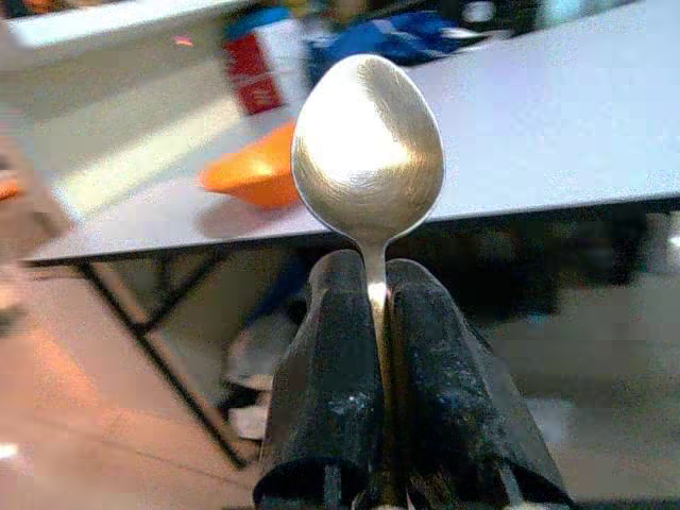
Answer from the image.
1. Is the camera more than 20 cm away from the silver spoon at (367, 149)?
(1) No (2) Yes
(1)
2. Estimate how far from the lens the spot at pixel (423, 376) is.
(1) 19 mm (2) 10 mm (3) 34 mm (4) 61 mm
(4)
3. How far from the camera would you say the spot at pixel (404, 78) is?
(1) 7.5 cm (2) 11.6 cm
(2)
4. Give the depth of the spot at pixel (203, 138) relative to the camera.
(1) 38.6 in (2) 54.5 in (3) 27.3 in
(1)
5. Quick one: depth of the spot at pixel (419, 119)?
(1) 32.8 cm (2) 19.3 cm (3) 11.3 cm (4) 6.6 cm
(3)
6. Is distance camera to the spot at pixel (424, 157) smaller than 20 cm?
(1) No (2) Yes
(2)
